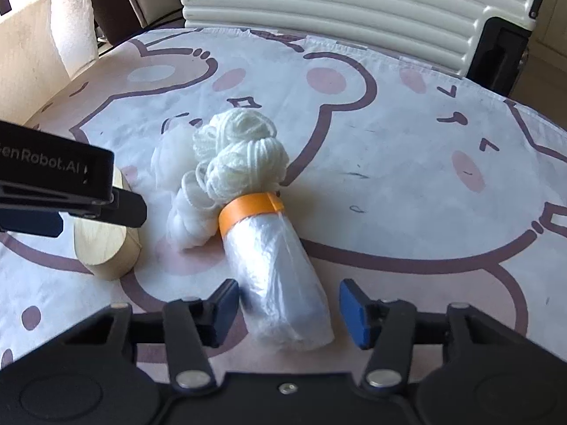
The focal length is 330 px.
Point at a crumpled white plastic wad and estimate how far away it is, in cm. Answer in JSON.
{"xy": [168, 160], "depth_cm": 20.2}
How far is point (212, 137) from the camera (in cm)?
19.8
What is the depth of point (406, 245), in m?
0.215
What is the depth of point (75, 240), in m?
0.188
